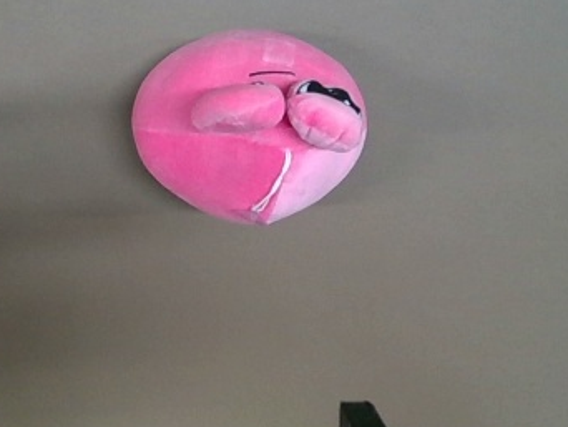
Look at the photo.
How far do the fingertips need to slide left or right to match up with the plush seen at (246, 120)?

right: 47 millimeters

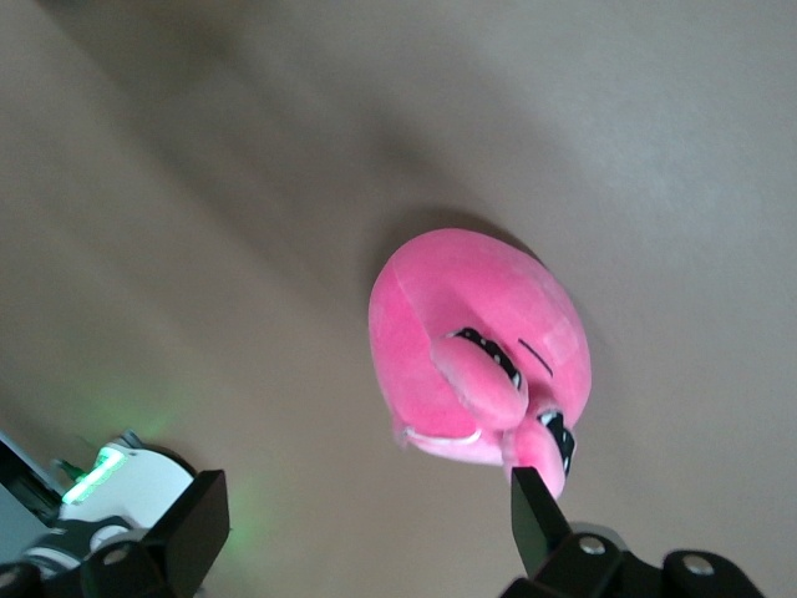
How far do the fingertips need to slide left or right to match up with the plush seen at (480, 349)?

right: 53 millimeters

